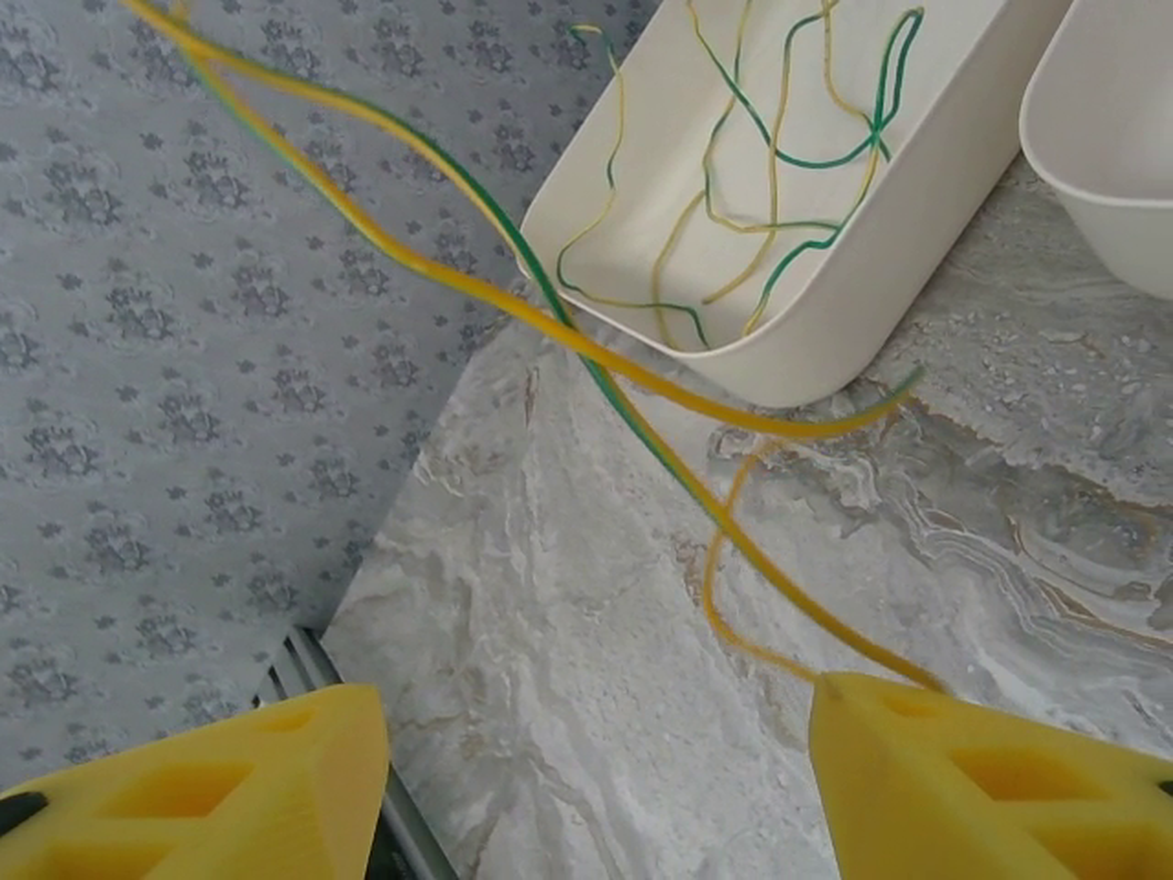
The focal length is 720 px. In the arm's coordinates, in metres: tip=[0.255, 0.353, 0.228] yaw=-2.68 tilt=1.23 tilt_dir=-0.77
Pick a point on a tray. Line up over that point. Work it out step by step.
Tray: at (840, 297)
Where the gripper would land: (1079, 860)
Offset right in the image: about 0.005 m (measured parallel to the ground, though from here the point appears left of the landing spot)
Offset up in the image: about 0.192 m
Image right, in the arm's axes = (cos(yaw), sin(yaw)) = (cos(-2.68), sin(-2.68)) = (-0.895, -0.445)
Image up, in the arm's axes = (-sin(yaw), cos(yaw)) = (0.445, -0.895)
Move = offset right * image right + offset up * image up = 0.005 * (-0.895, -0.445) + 0.192 * (0.445, -0.895) = (0.081, -0.174) m
Goal = tip + move = (0.255, 0.353) + (0.081, -0.174) = (0.336, 0.179) m
Length of the move = sqrt(0.081^2 + (-0.174)^2) = 0.192 m
Lined up before moving (within 0.02 m)? 0.192 >= 0.02, so no
